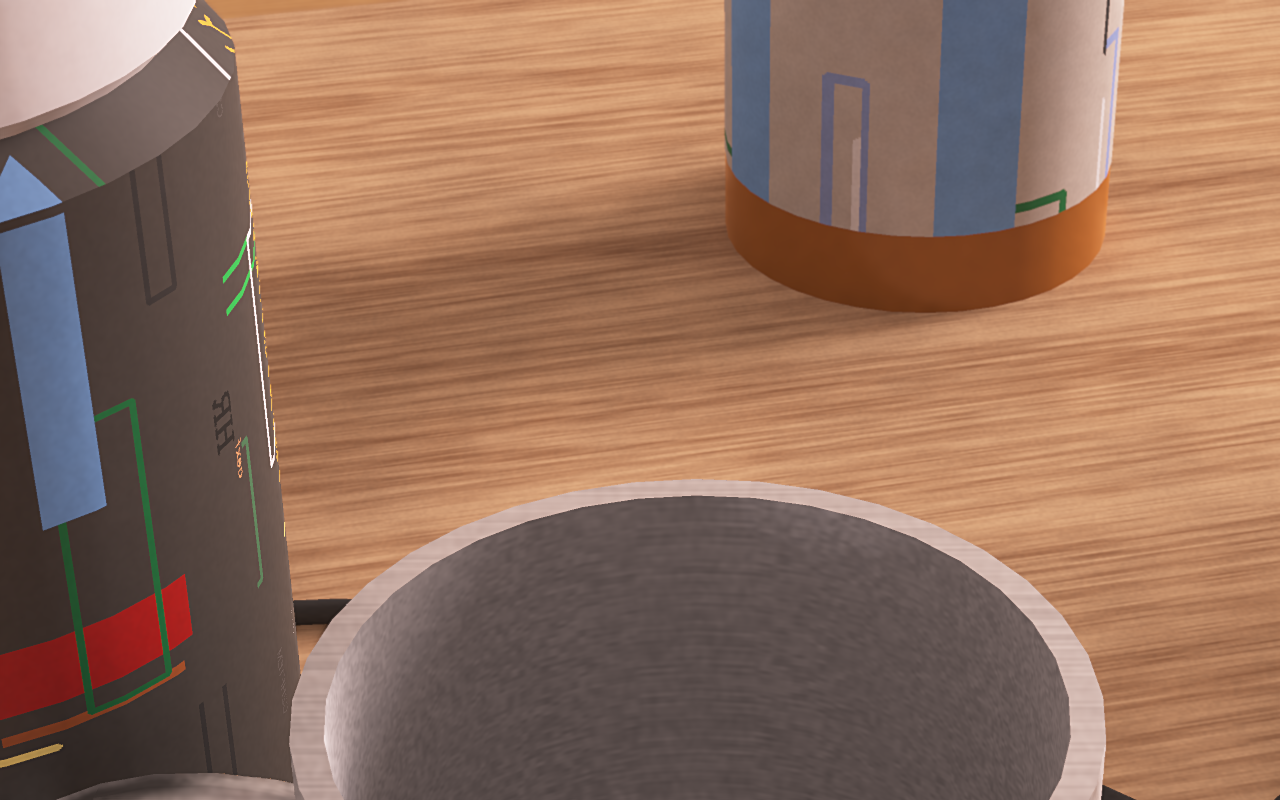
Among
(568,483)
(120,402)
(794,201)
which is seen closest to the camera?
(120,402)

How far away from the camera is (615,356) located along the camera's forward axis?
454 mm

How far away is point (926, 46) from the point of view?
1.441 ft

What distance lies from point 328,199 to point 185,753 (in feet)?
0.839

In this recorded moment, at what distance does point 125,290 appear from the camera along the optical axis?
0.236 m

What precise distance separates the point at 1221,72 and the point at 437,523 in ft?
0.727

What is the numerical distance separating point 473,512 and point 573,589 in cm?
14.9

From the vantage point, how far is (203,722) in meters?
0.263

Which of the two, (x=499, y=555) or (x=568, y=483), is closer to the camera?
(x=499, y=555)

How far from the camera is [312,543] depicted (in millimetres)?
407

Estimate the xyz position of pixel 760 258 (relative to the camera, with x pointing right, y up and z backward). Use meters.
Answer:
(0.022, 0.025, -0.477)

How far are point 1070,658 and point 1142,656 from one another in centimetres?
14.4

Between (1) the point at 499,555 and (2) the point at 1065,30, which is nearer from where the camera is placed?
(1) the point at 499,555

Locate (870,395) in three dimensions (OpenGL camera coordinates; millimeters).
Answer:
(38, 1, -442)

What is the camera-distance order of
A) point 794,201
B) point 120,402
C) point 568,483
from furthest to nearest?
point 794,201 > point 568,483 > point 120,402

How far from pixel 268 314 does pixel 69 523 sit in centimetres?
23.0

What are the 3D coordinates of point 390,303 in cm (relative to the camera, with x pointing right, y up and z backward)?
(-4.4, 1.7, -47.2)

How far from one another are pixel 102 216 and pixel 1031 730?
0.097m

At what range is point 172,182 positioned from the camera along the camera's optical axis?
23.8 cm

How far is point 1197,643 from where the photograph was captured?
381mm

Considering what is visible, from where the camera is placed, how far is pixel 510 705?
10.60 inches

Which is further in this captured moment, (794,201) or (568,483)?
(794,201)

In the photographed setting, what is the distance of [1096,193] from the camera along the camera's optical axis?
47.2 centimetres
